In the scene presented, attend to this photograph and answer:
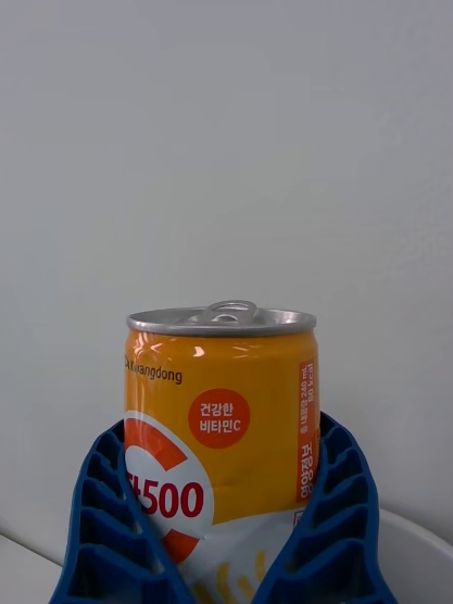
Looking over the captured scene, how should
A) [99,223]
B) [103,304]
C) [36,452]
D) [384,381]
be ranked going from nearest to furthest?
[384,381]
[99,223]
[103,304]
[36,452]

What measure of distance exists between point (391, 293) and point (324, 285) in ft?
0.117

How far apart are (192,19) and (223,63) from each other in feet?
0.102

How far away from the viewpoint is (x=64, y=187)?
0.306 m

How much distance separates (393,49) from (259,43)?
0.224 feet

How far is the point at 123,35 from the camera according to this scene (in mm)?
249

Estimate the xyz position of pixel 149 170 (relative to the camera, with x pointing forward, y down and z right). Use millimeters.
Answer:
(267, -84, -49)

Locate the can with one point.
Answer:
(221, 414)

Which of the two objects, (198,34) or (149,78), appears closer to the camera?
(198,34)

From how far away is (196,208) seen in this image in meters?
0.260

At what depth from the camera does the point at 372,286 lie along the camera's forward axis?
0.227 m

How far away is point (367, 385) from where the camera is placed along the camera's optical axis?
0.811 feet

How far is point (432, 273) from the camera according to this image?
21.1cm

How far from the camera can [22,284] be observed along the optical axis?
0.368 metres

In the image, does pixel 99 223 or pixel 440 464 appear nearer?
pixel 440 464

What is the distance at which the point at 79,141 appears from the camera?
28.6 centimetres

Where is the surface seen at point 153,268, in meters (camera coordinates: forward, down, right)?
(0.291, -0.023, -0.050)

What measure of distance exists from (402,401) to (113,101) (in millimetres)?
252
